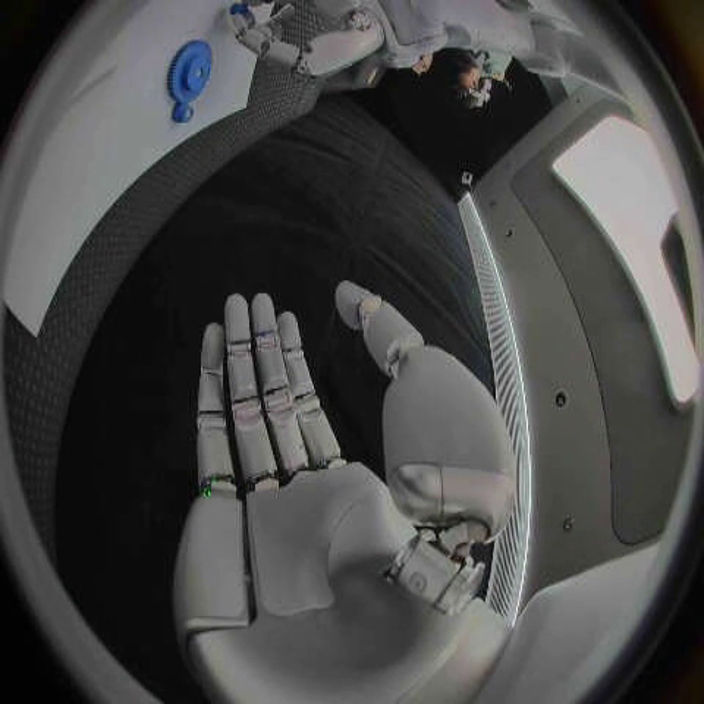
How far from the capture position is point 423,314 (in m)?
1.150

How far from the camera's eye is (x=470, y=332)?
147.0 cm

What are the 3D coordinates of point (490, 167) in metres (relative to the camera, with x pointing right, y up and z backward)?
(2.204, 2.240, -2.020)

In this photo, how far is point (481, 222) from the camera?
7.020ft

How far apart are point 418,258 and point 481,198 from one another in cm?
216.9

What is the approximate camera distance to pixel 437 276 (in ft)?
4.577

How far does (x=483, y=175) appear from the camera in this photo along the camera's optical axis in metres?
2.139

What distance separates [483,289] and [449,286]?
79.4cm

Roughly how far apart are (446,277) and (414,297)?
0.593m

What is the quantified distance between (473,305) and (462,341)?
0.535 metres

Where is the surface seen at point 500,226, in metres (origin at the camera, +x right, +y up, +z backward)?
(1.920, 1.237, -1.813)

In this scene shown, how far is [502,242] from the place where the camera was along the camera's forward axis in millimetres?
1770

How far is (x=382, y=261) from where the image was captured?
104.1 centimetres

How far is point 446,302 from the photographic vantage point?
4.473 feet

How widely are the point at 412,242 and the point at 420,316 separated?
505mm

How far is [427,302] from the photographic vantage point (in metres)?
1.216

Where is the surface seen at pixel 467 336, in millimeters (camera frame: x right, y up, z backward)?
(972, 91, -1411)
